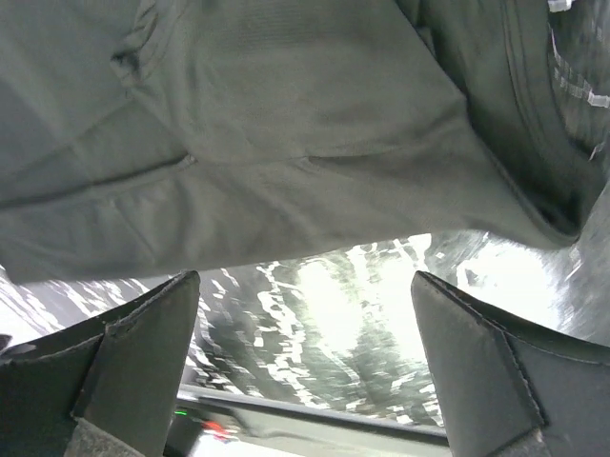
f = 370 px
### How far does the surface at 161,128 lie from the point of view of this shot, in cm?
about 25.2 centimetres

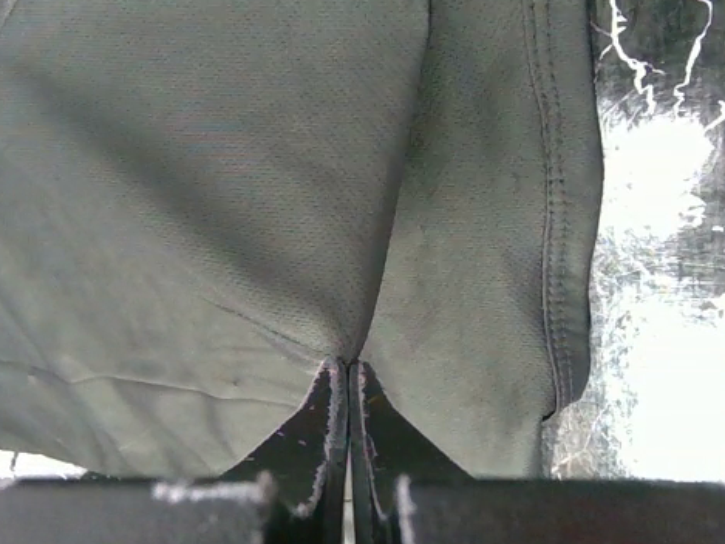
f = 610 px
### How far does the surface at 393,193 lie from the point of view of this shot, in cm?
about 16.1 centimetres

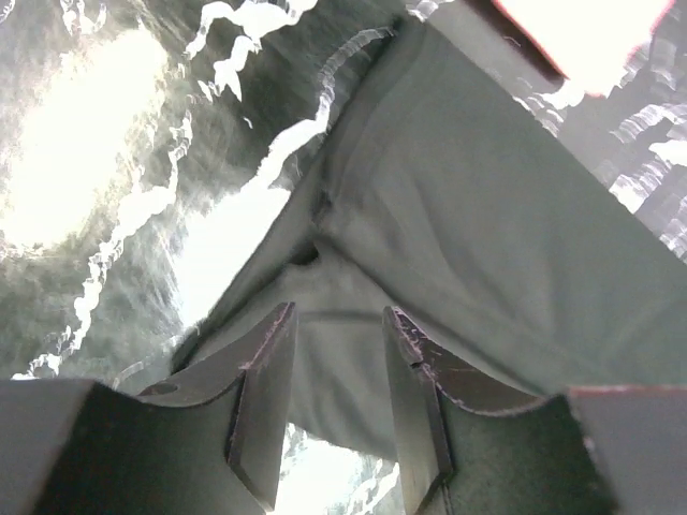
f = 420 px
### How far does the surface at 367,24 lie from the point of view of this shot, in cm?
about 17.6 centimetres

